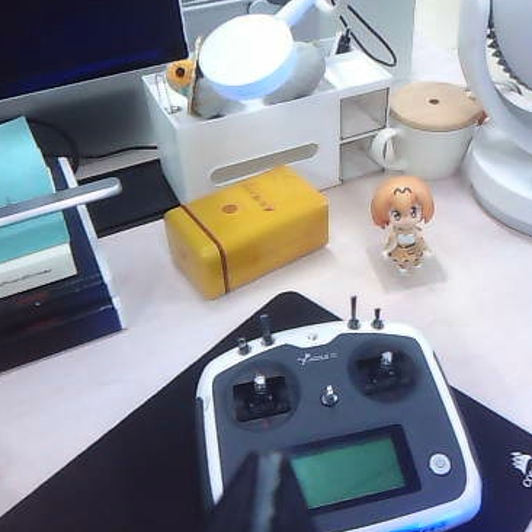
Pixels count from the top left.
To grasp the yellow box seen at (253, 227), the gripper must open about nine centimetres.
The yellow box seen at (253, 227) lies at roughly fifty-nine centimetres from the camera.
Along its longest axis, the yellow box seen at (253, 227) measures fifteen centimetres.
